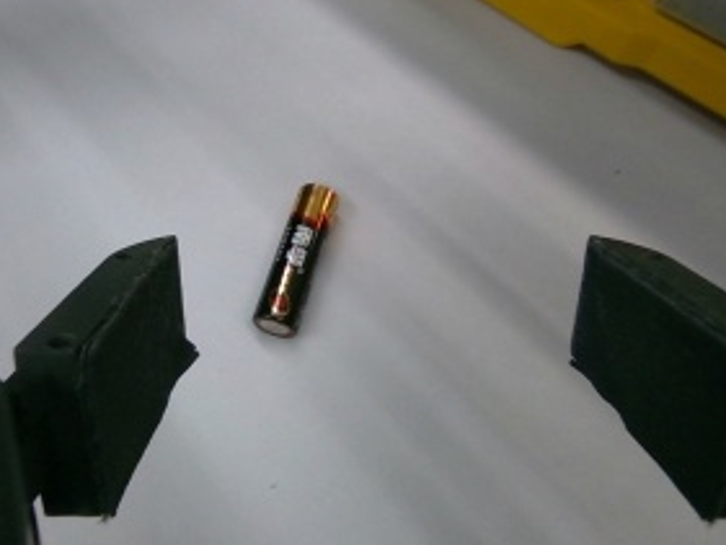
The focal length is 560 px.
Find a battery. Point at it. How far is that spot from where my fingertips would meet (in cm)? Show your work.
Where the fingertips would meet: at (374, 267), depth ≈ 11.2 cm
Battery: at (282, 298), depth ≈ 16.4 cm
Ahead = object depth - fingertip depth = 16.4 - 11.2 = 5.2 cm
Right of the fingertips ≈ -2.2 cm
Down from the fingertips ≈ 1.2 cm
Straight-line distance = sqrt(ahead^2 + right^2 + down^2) = sqrt(5.2^2 + (-2.2)^2 + 1.2^2) = 5.8 cm
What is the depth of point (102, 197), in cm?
20.1
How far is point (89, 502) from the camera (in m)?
0.068
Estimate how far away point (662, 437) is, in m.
0.079
